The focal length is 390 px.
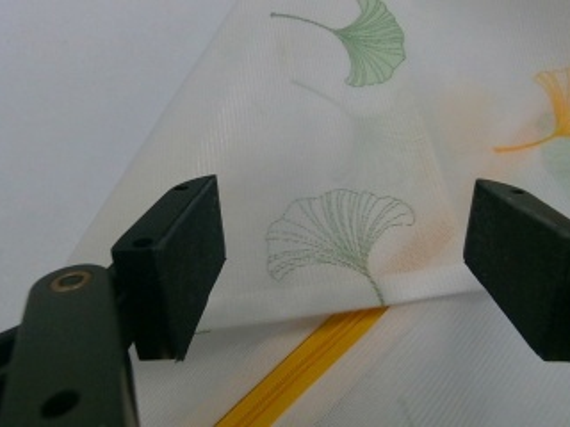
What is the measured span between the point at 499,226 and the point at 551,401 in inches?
2.78

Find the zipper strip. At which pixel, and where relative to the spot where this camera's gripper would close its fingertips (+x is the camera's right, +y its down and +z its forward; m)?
[307, 365], offset (-0.013, 0.044, 0.016)

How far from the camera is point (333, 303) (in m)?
0.13

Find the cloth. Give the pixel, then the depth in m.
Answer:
[342, 232], 0.146 m

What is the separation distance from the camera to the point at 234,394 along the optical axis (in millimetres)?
130

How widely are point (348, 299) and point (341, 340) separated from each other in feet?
0.04

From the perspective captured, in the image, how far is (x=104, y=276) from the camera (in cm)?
7.5

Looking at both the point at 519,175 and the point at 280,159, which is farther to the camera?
the point at 280,159

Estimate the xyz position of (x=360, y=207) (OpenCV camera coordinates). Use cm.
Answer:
(3.0, -0.2, 15.0)

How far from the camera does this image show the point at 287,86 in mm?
195

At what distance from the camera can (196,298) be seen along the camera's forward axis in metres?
0.09

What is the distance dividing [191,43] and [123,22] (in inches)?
2.13

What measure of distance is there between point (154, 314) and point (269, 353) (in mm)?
67

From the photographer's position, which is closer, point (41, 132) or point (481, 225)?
point (481, 225)

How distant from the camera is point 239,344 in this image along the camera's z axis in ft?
0.45

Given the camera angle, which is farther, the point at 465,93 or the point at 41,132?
the point at 41,132

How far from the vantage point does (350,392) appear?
119 mm

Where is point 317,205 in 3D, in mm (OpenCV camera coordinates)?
(14, -3, 155)

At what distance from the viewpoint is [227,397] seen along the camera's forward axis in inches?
5.13
